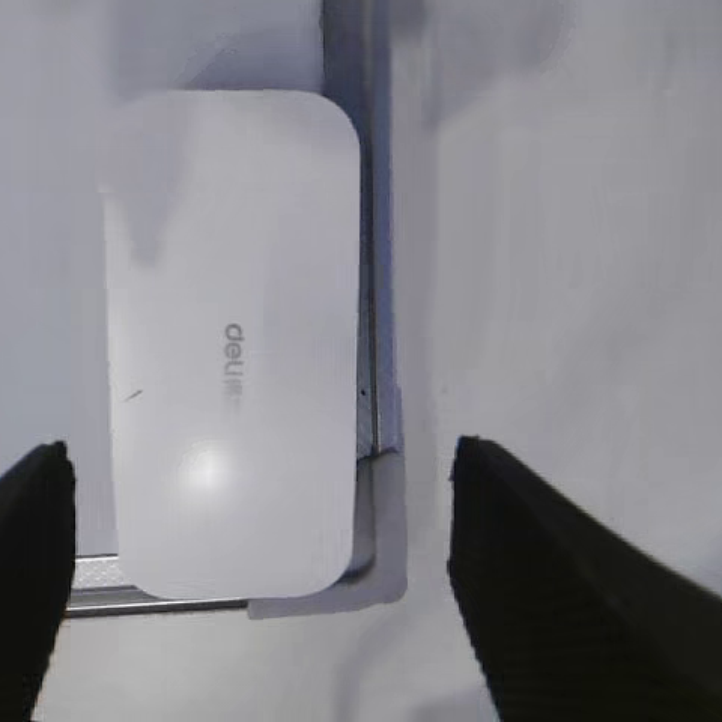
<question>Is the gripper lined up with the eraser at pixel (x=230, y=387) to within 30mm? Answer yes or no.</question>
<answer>yes</answer>
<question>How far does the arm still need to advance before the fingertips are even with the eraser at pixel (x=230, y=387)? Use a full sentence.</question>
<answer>Projected onto the approach axis, the distance from the fingertips to the eraser at pixel (x=230, y=387) comes to 55mm.</answer>
